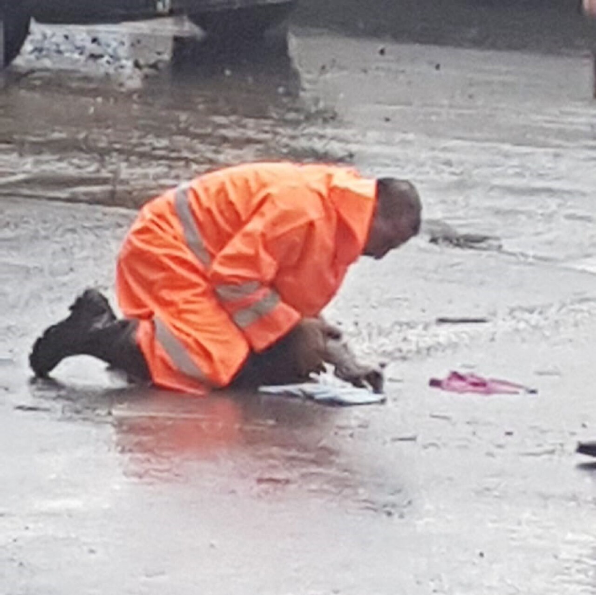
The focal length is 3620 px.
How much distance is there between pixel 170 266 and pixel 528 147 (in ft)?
34.1

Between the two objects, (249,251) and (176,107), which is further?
(176,107)

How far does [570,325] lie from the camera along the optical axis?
46.0 ft

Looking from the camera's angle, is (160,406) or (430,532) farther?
(160,406)

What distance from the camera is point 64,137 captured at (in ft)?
69.2

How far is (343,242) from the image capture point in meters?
11.8

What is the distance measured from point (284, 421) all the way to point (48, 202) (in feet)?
21.7

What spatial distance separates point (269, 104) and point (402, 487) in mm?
14517

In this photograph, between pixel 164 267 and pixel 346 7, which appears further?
pixel 346 7

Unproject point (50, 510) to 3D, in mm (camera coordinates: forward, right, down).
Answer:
(9349, -638, 549)

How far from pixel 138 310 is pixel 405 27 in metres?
22.8

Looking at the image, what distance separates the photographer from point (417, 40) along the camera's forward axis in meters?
32.8

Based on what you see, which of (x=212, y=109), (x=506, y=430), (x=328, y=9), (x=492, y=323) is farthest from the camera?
(x=328, y=9)

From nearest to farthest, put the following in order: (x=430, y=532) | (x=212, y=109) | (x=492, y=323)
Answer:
(x=430, y=532) < (x=492, y=323) < (x=212, y=109)

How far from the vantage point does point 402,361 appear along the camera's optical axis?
42.1ft

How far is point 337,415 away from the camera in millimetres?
11466

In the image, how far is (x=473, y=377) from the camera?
12372 millimetres

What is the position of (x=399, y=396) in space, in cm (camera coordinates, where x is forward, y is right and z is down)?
(1195, 34, 33)

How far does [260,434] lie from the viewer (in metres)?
10.9

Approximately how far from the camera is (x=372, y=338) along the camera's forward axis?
13.4m

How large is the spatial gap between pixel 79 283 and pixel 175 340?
292 centimetres

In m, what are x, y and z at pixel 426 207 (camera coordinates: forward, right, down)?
(18.56, 0.66, -0.46)

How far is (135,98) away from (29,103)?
138cm
